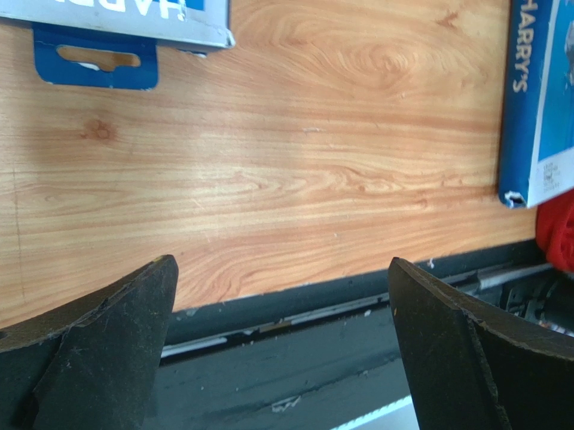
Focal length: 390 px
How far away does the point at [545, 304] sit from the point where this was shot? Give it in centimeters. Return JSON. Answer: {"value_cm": 47.8}
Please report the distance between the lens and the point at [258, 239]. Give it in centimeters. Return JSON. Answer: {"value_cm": 26.9}
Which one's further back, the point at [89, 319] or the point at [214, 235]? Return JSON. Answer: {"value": "point at [214, 235]"}
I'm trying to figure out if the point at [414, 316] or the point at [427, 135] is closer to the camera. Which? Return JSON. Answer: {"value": "point at [414, 316]"}
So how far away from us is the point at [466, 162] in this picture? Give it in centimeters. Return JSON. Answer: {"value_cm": 35.4}
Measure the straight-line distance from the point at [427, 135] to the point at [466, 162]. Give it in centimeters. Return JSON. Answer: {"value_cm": 6.2}
